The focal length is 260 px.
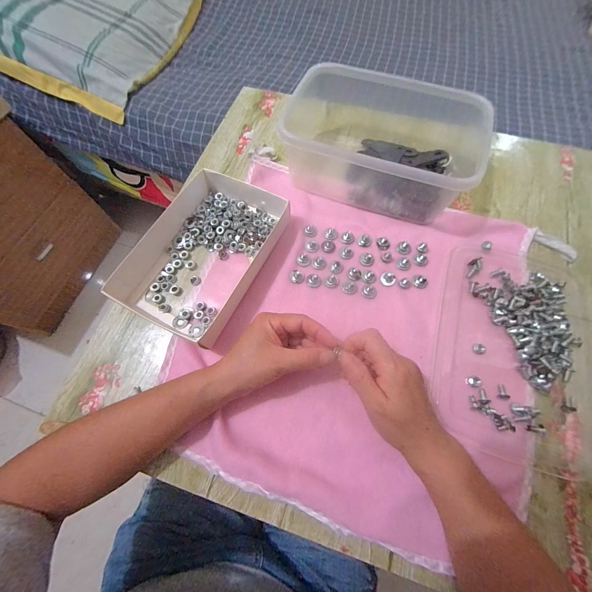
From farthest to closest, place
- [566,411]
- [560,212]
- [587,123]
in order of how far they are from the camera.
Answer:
[587,123] → [560,212] → [566,411]

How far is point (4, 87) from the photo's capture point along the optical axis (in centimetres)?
64.8

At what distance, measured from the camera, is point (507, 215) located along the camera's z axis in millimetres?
366

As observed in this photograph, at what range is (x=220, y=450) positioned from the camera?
0.837 ft

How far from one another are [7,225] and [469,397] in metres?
0.98

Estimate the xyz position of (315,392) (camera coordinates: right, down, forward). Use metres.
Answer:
(0.021, 0.105, 0.281)

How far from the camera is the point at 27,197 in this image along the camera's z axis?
2.099 feet

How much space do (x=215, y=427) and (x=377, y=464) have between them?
0.541ft

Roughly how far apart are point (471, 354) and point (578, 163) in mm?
384

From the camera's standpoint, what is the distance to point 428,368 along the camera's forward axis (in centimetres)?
28.4

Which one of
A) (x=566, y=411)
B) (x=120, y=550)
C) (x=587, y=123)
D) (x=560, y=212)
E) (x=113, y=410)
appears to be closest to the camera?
(x=113, y=410)

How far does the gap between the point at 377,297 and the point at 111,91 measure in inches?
30.15

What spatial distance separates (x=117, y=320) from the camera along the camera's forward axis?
322 millimetres

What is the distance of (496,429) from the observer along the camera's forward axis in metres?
0.26

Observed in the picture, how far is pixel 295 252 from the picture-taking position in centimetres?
34.4

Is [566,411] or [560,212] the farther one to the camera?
[560,212]

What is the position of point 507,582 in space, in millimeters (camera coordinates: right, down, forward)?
(165, 223, 201)

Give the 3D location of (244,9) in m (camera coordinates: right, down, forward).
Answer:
(-0.158, -0.876, 0.789)

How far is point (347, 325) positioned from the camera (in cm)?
30.7

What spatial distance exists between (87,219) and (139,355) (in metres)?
0.69

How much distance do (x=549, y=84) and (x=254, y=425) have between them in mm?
1027

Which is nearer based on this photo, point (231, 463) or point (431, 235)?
point (231, 463)

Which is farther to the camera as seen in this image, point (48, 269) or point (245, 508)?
point (48, 269)
